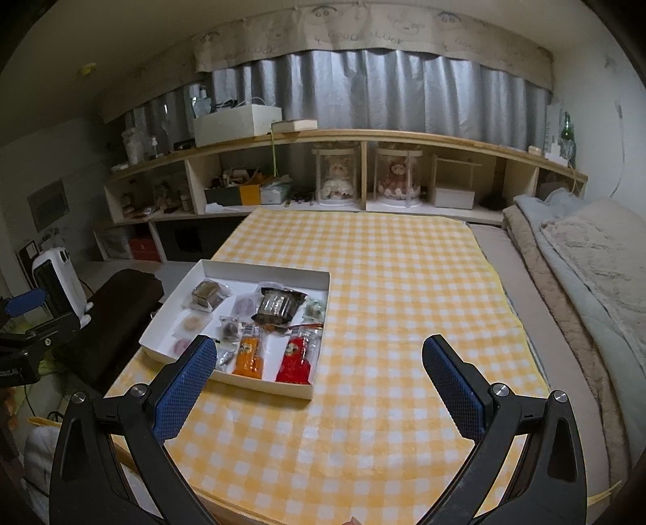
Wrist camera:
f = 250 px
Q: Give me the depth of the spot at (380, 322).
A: That's 47.2 centimetres.
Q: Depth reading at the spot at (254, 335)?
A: That's 40.3 centimetres.
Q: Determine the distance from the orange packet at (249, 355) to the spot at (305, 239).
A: Estimated: 41.8 centimetres.
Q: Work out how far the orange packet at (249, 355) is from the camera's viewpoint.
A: Around 37.1 centimetres.
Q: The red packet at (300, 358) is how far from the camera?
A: Estimated at 37.0 centimetres.
